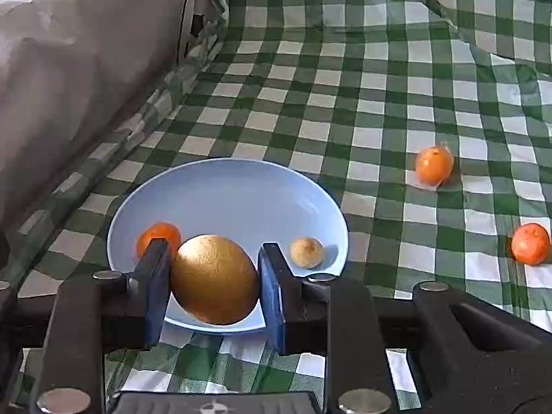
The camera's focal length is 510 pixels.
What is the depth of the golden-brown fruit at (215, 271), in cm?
13.2
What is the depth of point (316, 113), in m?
0.58
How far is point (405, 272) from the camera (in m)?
0.39
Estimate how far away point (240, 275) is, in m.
0.12
